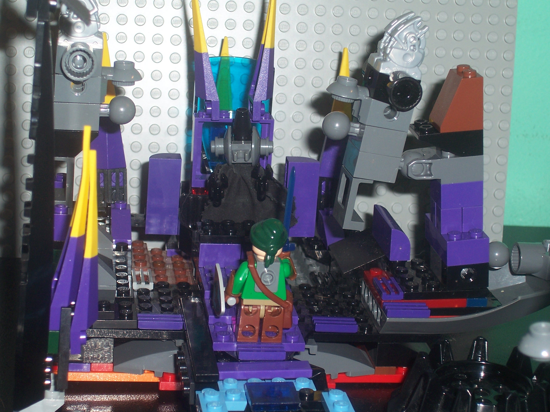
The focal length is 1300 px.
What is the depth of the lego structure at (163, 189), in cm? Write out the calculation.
Edge pixels: (164, 153), (161, 234)
True size ≈ 3.3 cm
Apparent size = sqrt((164 - 161)^2 + (234 - 153)^2) = 81 px
Distance = focal length * true size / apparent size = 1300 * 3.3 / 81 = 53.0 cm
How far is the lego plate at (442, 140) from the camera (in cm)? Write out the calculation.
Edge pixels: (410, 131), (482, 144)
True size ≈ 2.7 cm
Apparent size = sqrt((482 - 410)^2 + (144 - 131)^2) = 73 px
Distance = focal length * true size / apparent size = 1300 * 2.7 / 73 = 48.1 cm
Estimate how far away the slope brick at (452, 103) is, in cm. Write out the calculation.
Edge pixels: (458, 64), (458, 131)
True size ≈ 2.4 cm
Apparent size = 131 - 64 = 67 px
Distance = focal length * true size / apparent size = 1300 * 2.4 / 67 = 46.6 cm
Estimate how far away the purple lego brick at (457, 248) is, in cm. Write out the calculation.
Edge pixels: (425, 235), (489, 256)
True size ≈ 2.5 cm
Apparent size = sqrt((489 - 425)^2 + (256 - 235)^2) = 67 px
Distance = focal length * true size / apparent size = 1300 * 2.5 / 67 = 48.5 cm
